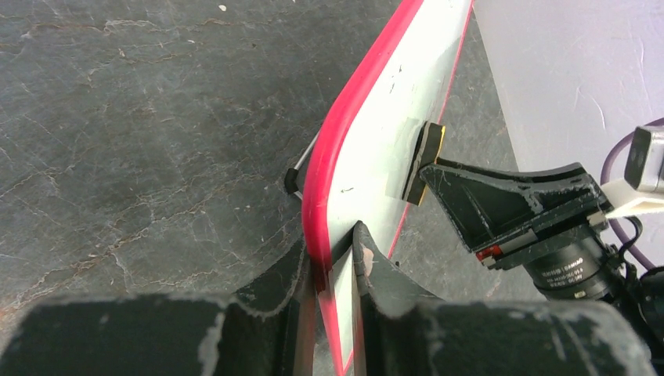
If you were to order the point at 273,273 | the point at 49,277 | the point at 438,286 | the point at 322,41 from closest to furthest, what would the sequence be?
1. the point at 273,273
2. the point at 49,277
3. the point at 322,41
4. the point at 438,286

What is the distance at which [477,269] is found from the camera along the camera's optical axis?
553mm

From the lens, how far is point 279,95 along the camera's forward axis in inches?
13.77

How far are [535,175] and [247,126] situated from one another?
0.26 metres

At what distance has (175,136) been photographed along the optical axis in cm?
27.3

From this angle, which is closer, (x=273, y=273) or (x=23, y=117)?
(x=273, y=273)

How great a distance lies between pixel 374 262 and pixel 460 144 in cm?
54.5

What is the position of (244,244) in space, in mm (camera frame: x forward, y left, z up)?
(295, 81, -48)

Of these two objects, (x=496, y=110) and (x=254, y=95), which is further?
(x=496, y=110)

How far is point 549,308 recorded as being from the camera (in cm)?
3.3

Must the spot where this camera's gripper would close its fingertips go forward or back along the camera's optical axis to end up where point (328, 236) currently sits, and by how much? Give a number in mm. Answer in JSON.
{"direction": "back", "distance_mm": 34}

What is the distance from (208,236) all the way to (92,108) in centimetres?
12.4

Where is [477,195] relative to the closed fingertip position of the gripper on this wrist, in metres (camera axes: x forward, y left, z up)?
(0.121, -0.114, 0.013)

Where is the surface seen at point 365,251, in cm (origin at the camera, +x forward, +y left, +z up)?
(10.8, -0.9, -2.0)

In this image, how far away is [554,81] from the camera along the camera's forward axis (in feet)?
2.33

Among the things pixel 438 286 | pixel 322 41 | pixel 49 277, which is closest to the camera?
pixel 49 277

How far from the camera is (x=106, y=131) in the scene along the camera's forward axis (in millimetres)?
241

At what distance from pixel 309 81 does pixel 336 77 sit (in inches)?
1.80

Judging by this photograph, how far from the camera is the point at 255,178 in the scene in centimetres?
31.4

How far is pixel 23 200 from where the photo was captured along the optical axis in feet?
0.68

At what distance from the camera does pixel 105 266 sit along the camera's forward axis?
0.23m

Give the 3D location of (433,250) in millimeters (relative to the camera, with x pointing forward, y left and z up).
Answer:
(482, -137, -87)

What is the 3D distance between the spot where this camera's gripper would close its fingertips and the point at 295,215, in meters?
0.19

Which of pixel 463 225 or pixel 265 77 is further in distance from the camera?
pixel 265 77

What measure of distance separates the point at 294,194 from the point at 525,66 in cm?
67.2

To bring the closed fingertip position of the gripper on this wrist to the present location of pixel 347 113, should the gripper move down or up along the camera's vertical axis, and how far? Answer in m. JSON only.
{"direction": "up", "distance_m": 0.041}

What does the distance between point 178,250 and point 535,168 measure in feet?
2.52
